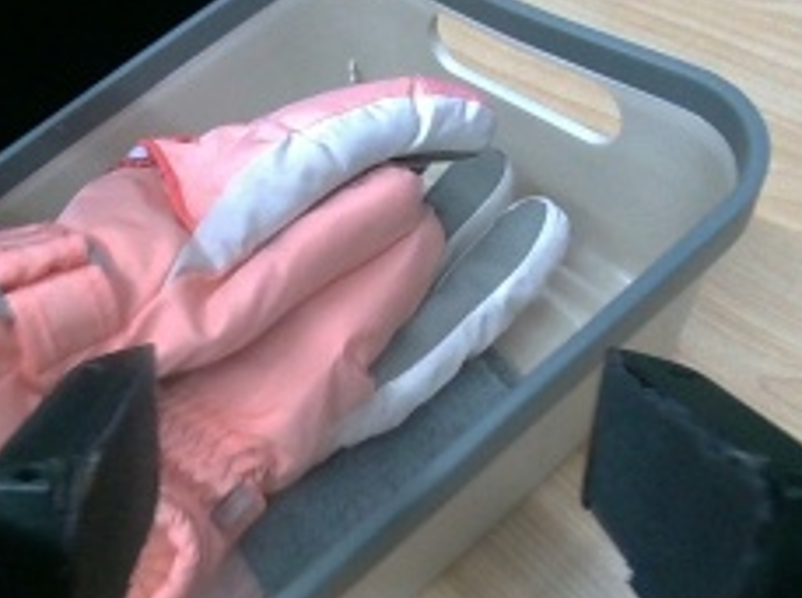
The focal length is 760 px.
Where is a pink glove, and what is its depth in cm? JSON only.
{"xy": [183, 253], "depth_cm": 17.8}
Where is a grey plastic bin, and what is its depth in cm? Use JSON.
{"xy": [341, 12], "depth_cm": 29.7}
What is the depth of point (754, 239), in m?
0.27
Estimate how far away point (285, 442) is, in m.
0.19
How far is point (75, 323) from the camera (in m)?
0.16
